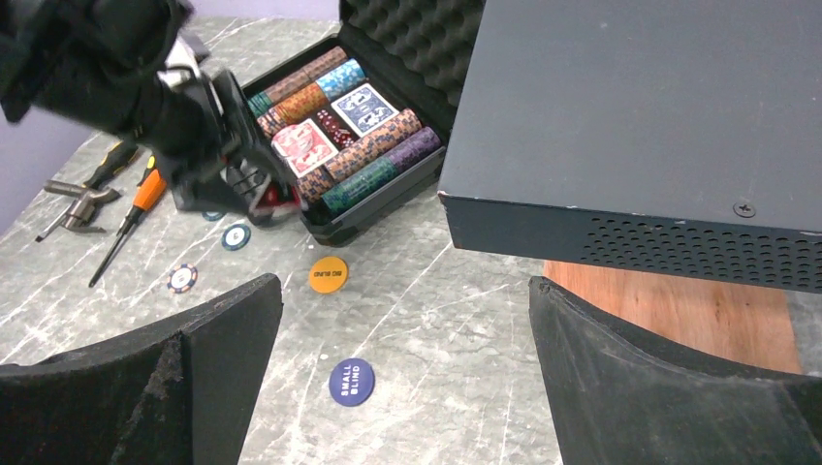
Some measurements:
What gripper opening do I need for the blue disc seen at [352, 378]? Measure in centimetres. That'd be about 4.8 centimetres.
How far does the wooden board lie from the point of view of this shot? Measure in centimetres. It's roughly 39.2 centimetres from the lens.
